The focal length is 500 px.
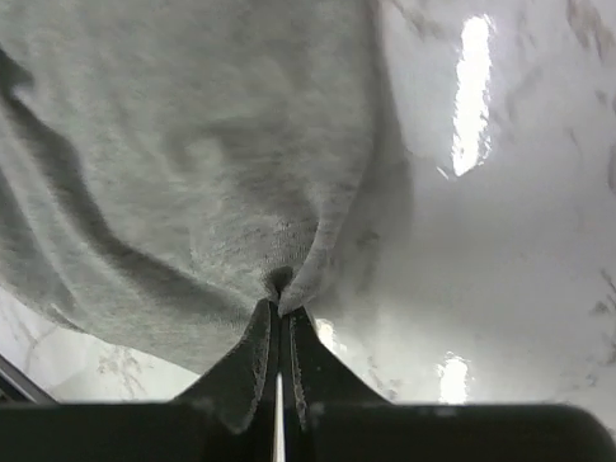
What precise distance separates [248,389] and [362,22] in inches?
3.50

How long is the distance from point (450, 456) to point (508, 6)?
0.098 m

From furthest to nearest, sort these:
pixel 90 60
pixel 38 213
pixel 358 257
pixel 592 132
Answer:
pixel 38 213 > pixel 90 60 > pixel 358 257 > pixel 592 132

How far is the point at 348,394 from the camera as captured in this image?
0.079 m

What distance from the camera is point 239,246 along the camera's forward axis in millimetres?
159

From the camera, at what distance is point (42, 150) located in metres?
0.217

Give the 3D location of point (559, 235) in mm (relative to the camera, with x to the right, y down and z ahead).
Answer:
(56, 1, 113)

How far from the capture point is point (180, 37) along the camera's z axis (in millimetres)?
154

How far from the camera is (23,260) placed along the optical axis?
0.237 m

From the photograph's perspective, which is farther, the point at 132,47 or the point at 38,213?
the point at 38,213

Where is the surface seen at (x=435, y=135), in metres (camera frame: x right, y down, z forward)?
(0.031, -0.023, 0.122)

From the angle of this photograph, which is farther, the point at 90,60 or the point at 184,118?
the point at 90,60

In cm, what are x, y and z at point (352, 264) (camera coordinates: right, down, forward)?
(1.4, 1.0, 15.4)

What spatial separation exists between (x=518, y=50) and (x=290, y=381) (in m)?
0.081

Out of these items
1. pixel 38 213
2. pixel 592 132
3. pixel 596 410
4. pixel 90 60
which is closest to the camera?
pixel 592 132

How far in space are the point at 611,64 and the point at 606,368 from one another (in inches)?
2.72

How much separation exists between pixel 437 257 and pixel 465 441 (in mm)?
105

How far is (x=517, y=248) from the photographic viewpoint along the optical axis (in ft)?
0.394

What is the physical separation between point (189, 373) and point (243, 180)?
5.40 inches

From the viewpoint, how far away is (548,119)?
0.106 meters

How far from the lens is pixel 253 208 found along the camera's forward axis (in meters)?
0.155

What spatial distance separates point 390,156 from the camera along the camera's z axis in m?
0.132
